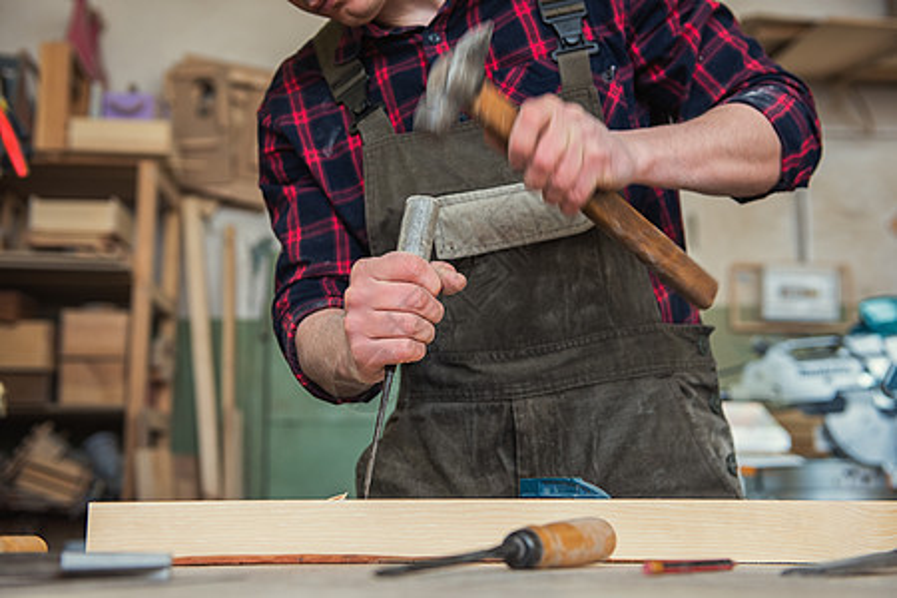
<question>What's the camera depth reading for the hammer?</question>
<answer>about 128 cm</answer>
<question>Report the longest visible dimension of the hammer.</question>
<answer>about 30 cm</answer>
